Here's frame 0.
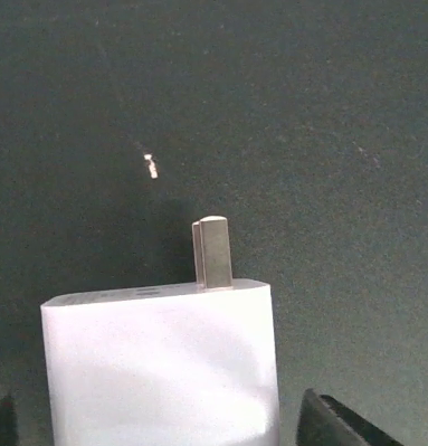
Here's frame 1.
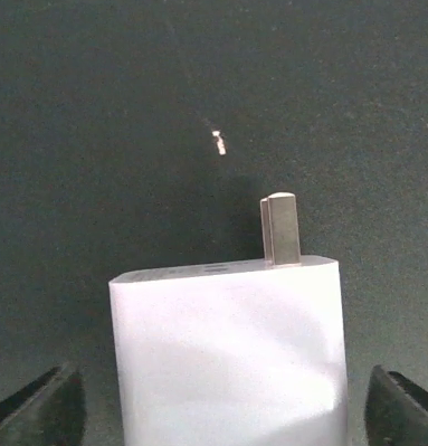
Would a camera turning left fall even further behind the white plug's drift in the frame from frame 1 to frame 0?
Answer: No
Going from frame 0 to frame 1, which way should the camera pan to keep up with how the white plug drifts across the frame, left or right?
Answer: Right
